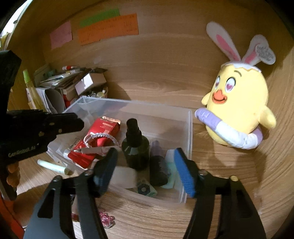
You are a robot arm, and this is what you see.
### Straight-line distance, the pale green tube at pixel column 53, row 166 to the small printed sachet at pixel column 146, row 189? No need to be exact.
About 20 centimetres.

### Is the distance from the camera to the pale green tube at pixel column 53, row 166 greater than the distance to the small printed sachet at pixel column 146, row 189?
Yep.

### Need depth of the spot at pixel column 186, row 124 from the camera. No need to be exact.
About 19 centimetres.

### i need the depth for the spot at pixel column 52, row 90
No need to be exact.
About 24 centimetres.

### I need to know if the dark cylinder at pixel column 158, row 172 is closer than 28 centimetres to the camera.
Yep.

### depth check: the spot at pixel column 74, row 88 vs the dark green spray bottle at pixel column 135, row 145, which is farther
The spot at pixel column 74, row 88.

